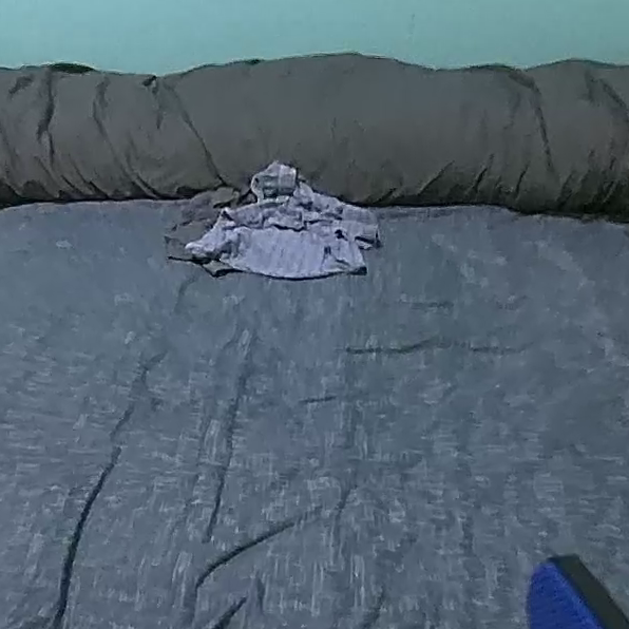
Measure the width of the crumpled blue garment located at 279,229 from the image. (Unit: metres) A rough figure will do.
0.22 metres.
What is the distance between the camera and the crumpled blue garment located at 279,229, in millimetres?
866 millimetres.
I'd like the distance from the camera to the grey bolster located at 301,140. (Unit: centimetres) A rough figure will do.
93 centimetres.
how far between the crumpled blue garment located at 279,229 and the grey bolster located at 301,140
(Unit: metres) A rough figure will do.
0.17 metres.
